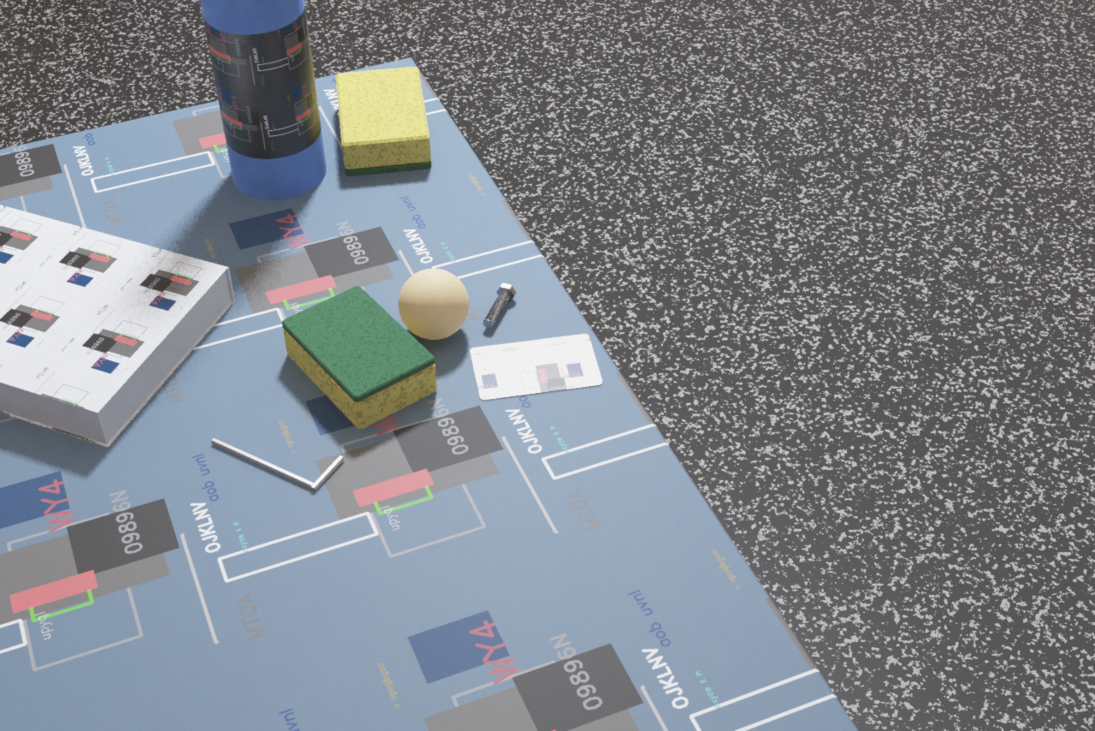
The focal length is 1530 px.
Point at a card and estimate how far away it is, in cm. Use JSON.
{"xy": [535, 366], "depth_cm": 107.0}
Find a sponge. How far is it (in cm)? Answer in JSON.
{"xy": [359, 356], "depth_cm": 103.3}
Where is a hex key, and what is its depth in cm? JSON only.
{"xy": [278, 469], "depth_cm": 99.6}
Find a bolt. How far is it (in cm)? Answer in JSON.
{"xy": [499, 304], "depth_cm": 110.6}
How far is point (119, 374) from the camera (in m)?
1.02
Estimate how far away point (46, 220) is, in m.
1.15
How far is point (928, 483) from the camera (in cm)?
185.4
